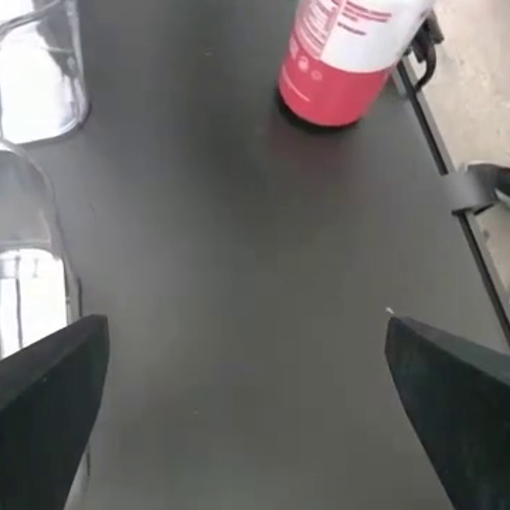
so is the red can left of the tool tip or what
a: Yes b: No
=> b
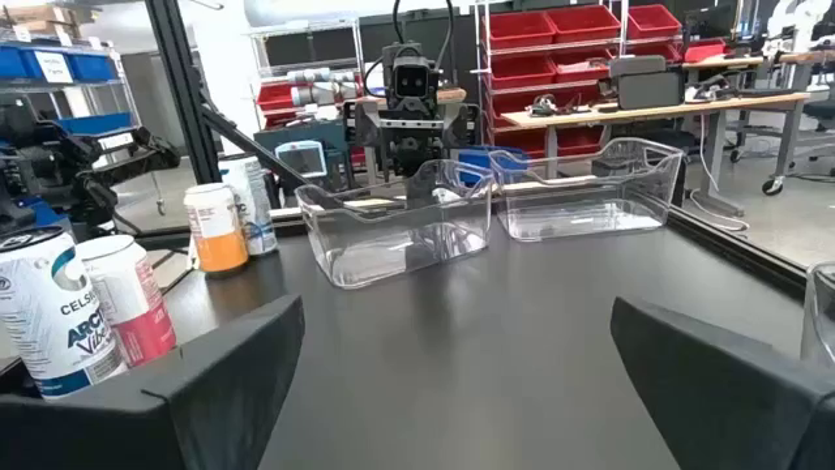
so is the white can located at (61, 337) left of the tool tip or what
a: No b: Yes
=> b
